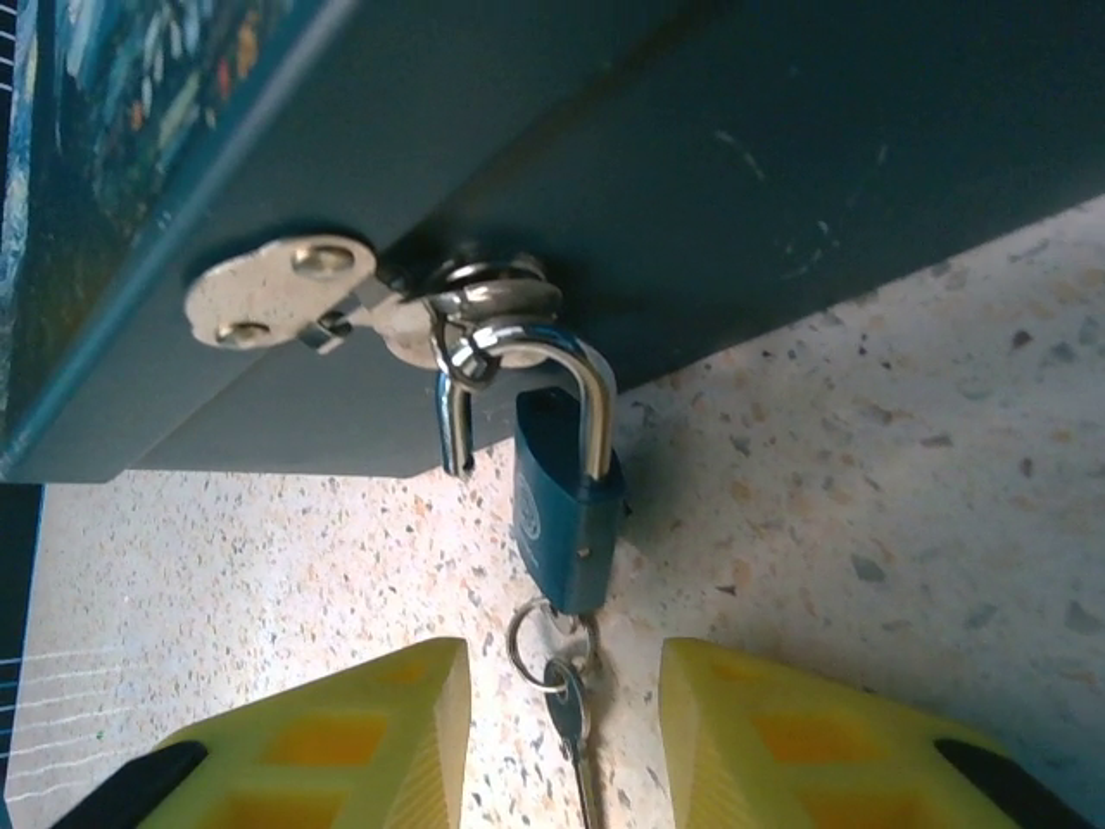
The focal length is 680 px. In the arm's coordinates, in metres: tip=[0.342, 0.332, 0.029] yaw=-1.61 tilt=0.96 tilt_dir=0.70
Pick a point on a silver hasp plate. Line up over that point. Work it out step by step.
Silver hasp plate: pixel (277, 291)
Spot straight below the gripper: (643, 657)
Error right in the picture ~ 0.014 m (as if seen from straight overhead; perspective puts the point's pixel left of the landing spot)
Error up in the picture ~ 0.038 m
Picture right, in the arm's axes = (cos(yaw), sin(yaw)) = (cos(-1.61), sin(-1.61)) = (-0.039, -0.999)
Picture up, in the arm's axes = (-sin(yaw), cos(yaw)) = (0.999, -0.039)
Move = error right * picture right + error up * picture up = 0.014 * (-0.039, -0.999) + 0.038 * (0.999, -0.039) = (0.037, -0.015) m
New position = tip + move = (0.342, 0.332) + (0.037, -0.015) = (0.379, 0.317) m
Length of the move = sqrt(0.037**2 + (-0.015)**2) = 0.040 m
Lined up before the move (within 0.02 m)? 0.040 >= 0.02, so no
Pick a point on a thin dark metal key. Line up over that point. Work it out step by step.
Thin dark metal key: pixel (574, 743)
Spot straight below the gripper: (643, 657)
Error right in the picture ~ -0.013 m
Error up in the picture ~ -0.015 m
Picture right, in the arm's axes = (cos(yaw), sin(yaw)) = (cos(-1.61), sin(-1.61)) = (-0.039, -0.999)
Picture up, in the arm's axes = (-sin(yaw), cos(yaw)) = (0.999, -0.039)
Move = error right * picture right + error up * picture up = -0.013 * (-0.039, -0.999) + (-0.015) * (0.999, -0.039) = (-0.014, 0.014) m
New position = tip + move = (0.342, 0.332) + (-0.014, 0.014) = (0.328, 0.346) m
Length of the move = sqrt((-0.014)**2 + 0.014**2) = 0.01980 m
Lined up before the move (within 0.02 m)? 0.01980 < 0.02, so yes
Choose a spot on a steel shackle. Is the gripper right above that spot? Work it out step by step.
Steel shackle: pixel (598, 408)
Spot straight below the gripper: (643, 657)
Error right in the picture ~ 0.019 m (as if seen from straight overhead; perspective puts the point's pixel left of the landing spot)
Error up in the picture ~ 0.033 m
Picture right, in the arm's axes = (cos(yaw), sin(yaw)) = (cos(-1.61), sin(-1.61)) = (-0.039, -0.999)
Picture up, in the arm's axes = (-sin(yaw), cos(yaw)) = (0.999, -0.039)
Move = error right * picture right + error up * picture up = 0.019 * (-0.039, -0.999) + 0.033 * (0.999, -0.039) = (0.032, -0.020) m
New position = tip + move = (0.342, 0.332) + (0.032, -0.020) = (0.374, 0.312) m
Length of the move = sqrt(0.032**2 + (-0.020)**2) = 0.038 m
Lined up (within 0.02 m)? 0.038 >= 0.02, so no
